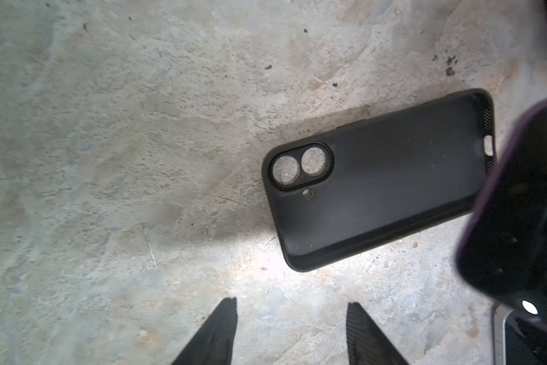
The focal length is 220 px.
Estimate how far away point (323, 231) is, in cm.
14.6
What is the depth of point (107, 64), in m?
0.114
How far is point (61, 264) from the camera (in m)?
0.125
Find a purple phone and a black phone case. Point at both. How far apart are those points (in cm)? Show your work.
Purple phone: pixel (514, 253), depth ≈ 7.6 cm
Black phone case: pixel (401, 178), depth ≈ 14.9 cm
Gap across the image ≈ 2.4 cm
Depth gap = 14.9 - 7.6 = 7.3 cm
Total distance = sqrt(gap across the image^2 + depth gap^2) = sqrt(2.4^2 + 7.3^2) = 7.7 cm
